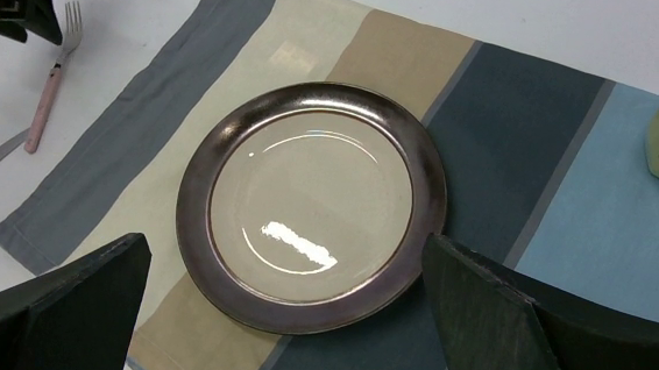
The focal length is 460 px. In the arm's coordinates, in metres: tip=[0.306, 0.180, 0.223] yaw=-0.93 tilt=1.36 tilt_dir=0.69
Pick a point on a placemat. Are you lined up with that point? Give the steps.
Placemat: pixel (538, 139)
Where the gripper would land, going straight down: (353, 346)
Error right in the picture ≈ 0.162 m
Error up in the picture ≈ 0.154 m
Picture right, in the arm's axes = (cos(yaw), sin(yaw)) = (cos(-0.93), sin(-0.93)) = (0.598, -0.802)
Picture up, in the arm's axes = (-sin(yaw), cos(yaw)) = (0.802, 0.598)
Move = error right × picture right + error up × picture up = 0.162 × (0.598, -0.802) + 0.154 × (0.802, 0.598) = (0.220, -0.038) m
Target = tip + move = (0.306, 0.180) + (0.220, -0.038) = (0.526, 0.142) m
Distance to move = √(0.220² + (-0.038)²) = 0.223 m
Lined up (within 0.02 m)? 0.223 ≥ 0.02, so no
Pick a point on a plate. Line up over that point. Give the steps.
Plate: pixel (313, 194)
Where the gripper would land, going straight down: (353, 346)
Error right in the picture ≈ -0.024 m
Error up in the picture ≈ 0.122 m
Picture right, in the arm's axes = (cos(yaw), sin(yaw)) = (cos(-0.93), sin(-0.93)) = (0.598, -0.802)
Picture up, in the arm's axes = (-sin(yaw), cos(yaw)) = (0.802, 0.598)
Move = error right × picture right + error up × picture up = -0.024 × (0.598, -0.802) + 0.122 × (0.802, 0.598) = (0.083, 0.092) m
Target = tip + move = (0.306, 0.180) + (0.083, 0.092) = (0.389, 0.272) m
Distance to move = √(0.083² + 0.092²) = 0.124 m
Lined up already (within 0.02 m)? 0.124 ≥ 0.02, so no
